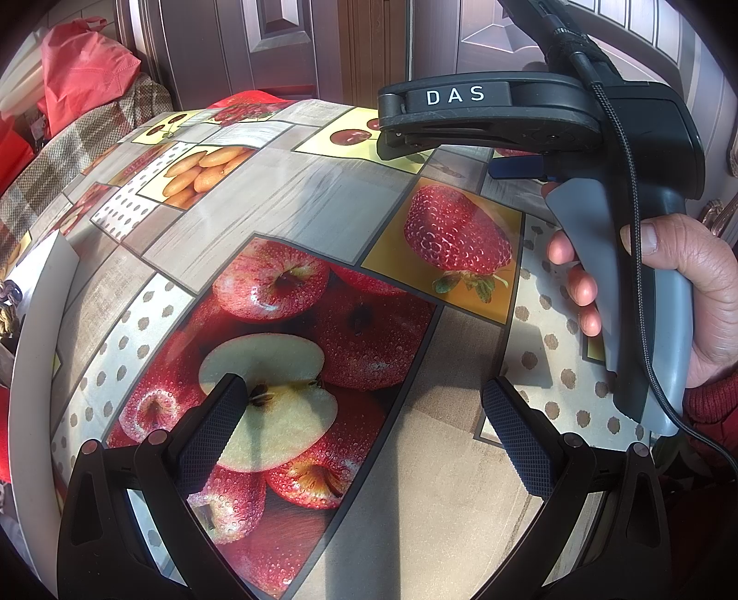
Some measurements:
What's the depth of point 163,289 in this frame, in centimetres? Roughly 14.5 centimetres.
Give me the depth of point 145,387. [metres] 0.109 metres or so.
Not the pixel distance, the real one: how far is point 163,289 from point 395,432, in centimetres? About 15.5 centimetres.
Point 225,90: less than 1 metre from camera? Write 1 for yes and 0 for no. 1
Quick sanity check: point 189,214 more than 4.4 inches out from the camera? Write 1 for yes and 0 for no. 1
